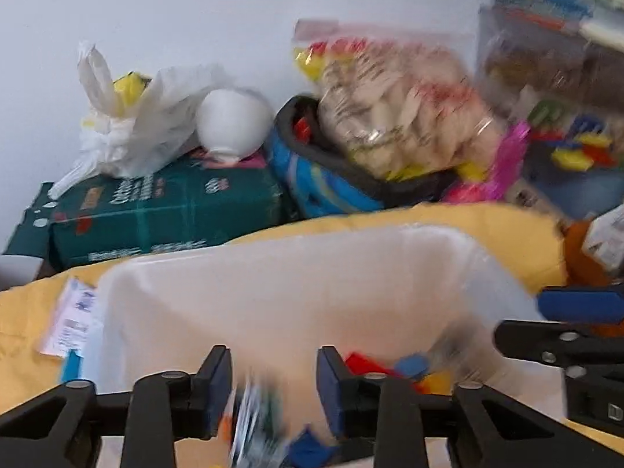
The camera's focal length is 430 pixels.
(1) the white bowl how wide
Measure in mm.
Solution: around 88 mm
(2) dist the green box at [170, 212] to the white plastic bag at [135, 120] (mm)?
Solution: around 106 mm
(3) What is the depth value of the white plastic bag at [135, 120] (mm)?
Solution: around 421 mm
(4) Depth to the snack bag at [402, 108], please. Measure in mm.
Solution: around 456 mm
